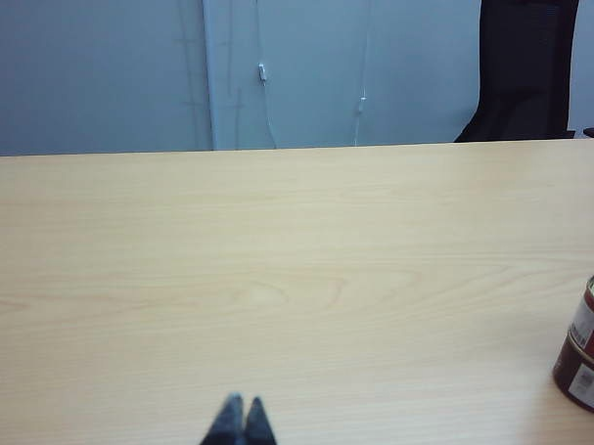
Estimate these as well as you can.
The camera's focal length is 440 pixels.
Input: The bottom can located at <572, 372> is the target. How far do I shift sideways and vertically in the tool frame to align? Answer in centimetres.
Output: 19 centimetres to the right, then 13 centimetres down
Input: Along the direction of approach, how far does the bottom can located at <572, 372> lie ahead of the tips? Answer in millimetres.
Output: 144 millimetres
